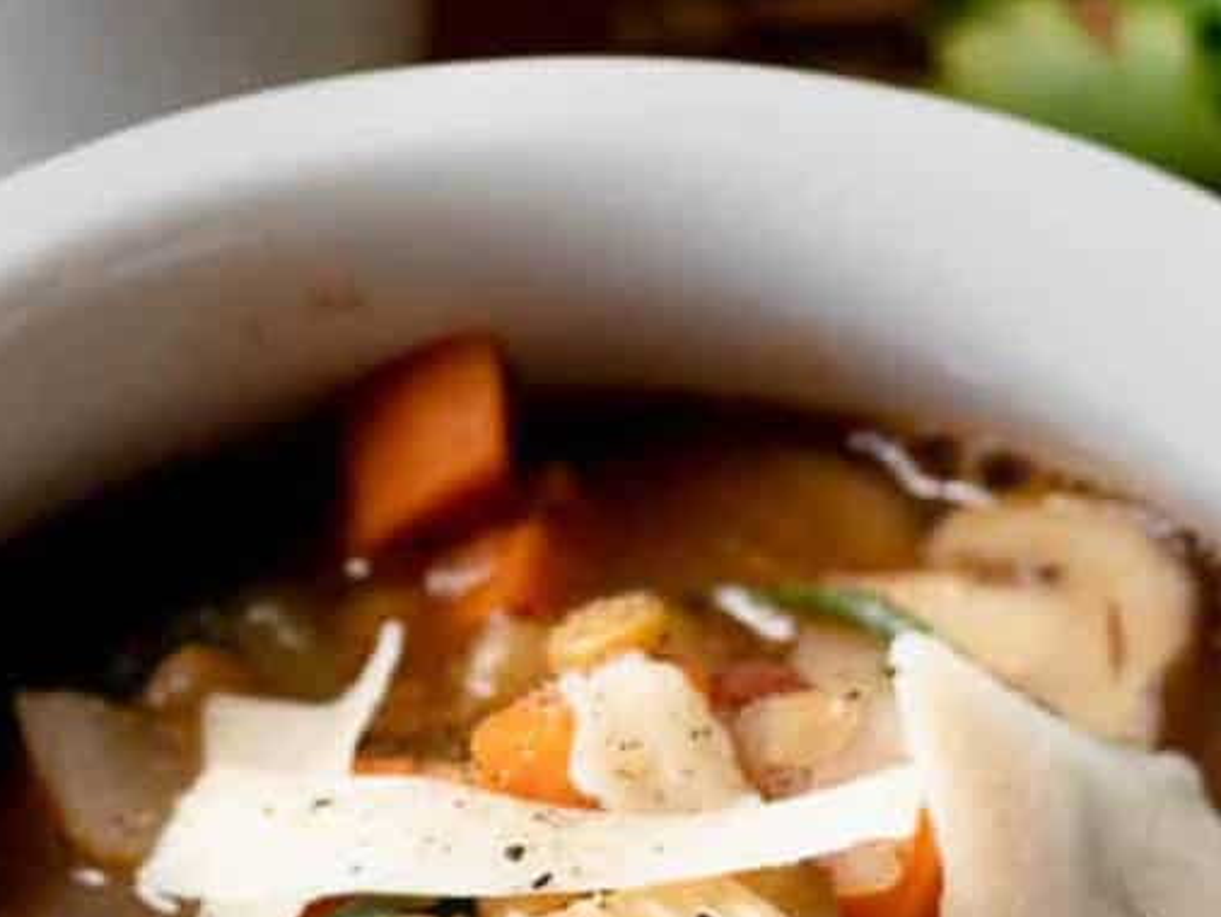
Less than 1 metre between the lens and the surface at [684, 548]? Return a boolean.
True
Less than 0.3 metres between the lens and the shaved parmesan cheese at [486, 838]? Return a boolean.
False
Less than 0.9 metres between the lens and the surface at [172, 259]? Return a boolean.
True
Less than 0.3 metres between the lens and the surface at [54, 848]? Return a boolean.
False
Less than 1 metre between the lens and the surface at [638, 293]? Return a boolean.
True
